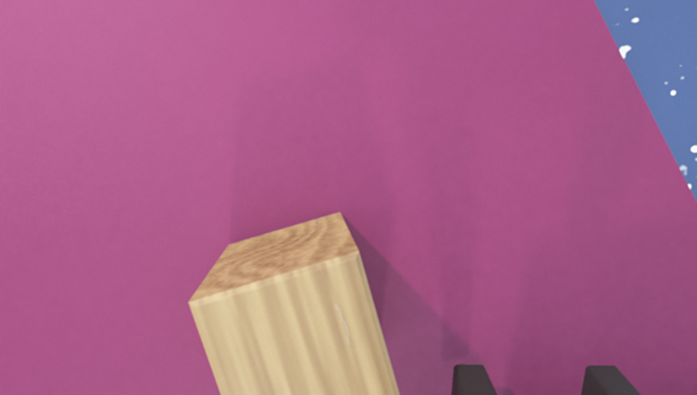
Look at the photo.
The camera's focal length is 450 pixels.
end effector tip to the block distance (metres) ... 0.071
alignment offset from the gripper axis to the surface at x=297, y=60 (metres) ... left by 0.057 and up by 0.079
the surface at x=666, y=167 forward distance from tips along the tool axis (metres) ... 0.026
